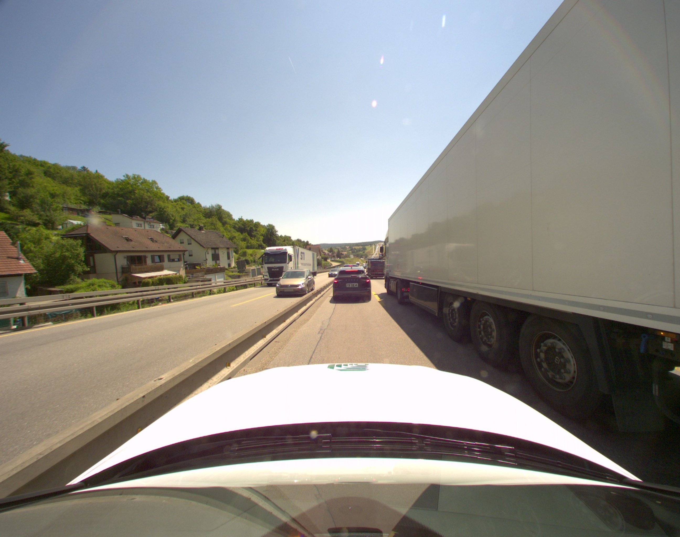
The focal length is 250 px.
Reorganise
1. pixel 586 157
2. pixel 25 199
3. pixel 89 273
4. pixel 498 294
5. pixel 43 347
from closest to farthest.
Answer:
pixel 586 157
pixel 498 294
pixel 43 347
pixel 89 273
pixel 25 199

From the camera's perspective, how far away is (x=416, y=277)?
7633 mm

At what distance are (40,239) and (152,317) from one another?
3554 cm

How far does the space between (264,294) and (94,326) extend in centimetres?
871

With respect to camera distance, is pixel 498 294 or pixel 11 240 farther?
pixel 11 240

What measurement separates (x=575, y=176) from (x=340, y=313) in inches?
281

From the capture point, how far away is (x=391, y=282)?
13.2 metres

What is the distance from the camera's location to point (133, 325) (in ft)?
24.2

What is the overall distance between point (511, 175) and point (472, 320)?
2.43 meters

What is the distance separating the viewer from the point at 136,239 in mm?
38770

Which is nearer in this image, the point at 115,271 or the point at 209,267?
the point at 115,271

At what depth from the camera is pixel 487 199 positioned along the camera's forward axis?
145 inches

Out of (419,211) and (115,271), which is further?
(115,271)

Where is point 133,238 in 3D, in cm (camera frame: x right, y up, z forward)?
(-3195, 430, 3852)

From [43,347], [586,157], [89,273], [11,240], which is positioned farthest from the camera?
[89,273]

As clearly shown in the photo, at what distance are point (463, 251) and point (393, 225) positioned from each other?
7087 mm

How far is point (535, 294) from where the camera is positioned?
2744 mm

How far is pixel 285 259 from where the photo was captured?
26901 mm

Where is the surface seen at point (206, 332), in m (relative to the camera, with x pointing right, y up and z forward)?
(-3.46, -1.61, 6.37)

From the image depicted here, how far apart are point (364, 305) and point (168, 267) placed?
43.4 meters

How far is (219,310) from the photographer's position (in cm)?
981

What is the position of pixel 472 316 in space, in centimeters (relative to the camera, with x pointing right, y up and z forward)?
(224, -87, 447)

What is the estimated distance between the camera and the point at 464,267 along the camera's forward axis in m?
4.48
